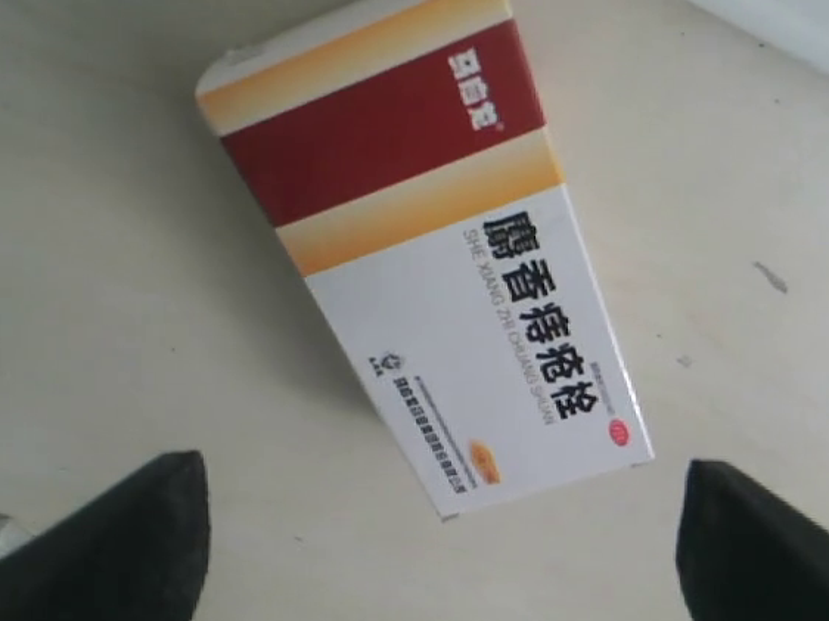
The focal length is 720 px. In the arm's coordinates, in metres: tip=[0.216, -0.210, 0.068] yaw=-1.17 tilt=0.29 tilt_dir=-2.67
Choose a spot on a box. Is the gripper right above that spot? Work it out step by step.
Box: at (381, 127)
Going straight down, the gripper lands at: (448, 329)
Error right in the image ≈ -0.012 m
Error up in the image ≈ 0.045 m
Image right, in the arm's axes = (cos(yaw), sin(yaw)) = (cos(-1.17), sin(-1.17)) = (0.390, -0.921)
Image up, in the arm's axes = (-sin(yaw), cos(yaw)) = (0.921, 0.390)
Move = error right × image right + error up × image up = -0.012 × (0.390, -0.921) + 0.045 × (0.921, 0.390) = (0.037, 0.029) m
Target = tip + move = (0.216, -0.210) + (0.037, 0.029) = (0.253, -0.181) m
Distance to move = √(0.037² + 0.029²) = 0.047 m
Lined up (within 0.02 m)? 0.047 ≥ 0.02, so no
